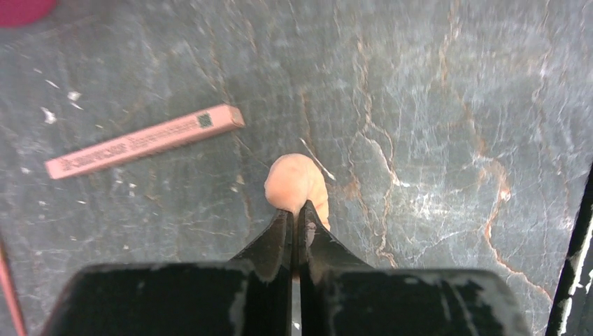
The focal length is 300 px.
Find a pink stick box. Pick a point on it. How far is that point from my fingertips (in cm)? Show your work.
Where the fingertips would meet: at (297, 206), depth ≈ 14.9 cm
Pink stick box: at (206, 122), depth ≈ 17.7 cm
Ahead = object depth - fingertip depth = 17.7 - 14.9 = 2.8 cm
Right of the fingertips ≈ -5.3 cm
Down from the fingertips ≈ -4.6 cm
Straight-line distance = √(ahead² + right² + down²) = √(2.8² + (-5.3)² + (-4.6)²) = 7.6 cm
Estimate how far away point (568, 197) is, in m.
0.179
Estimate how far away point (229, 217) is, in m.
0.206
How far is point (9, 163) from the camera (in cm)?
22.0
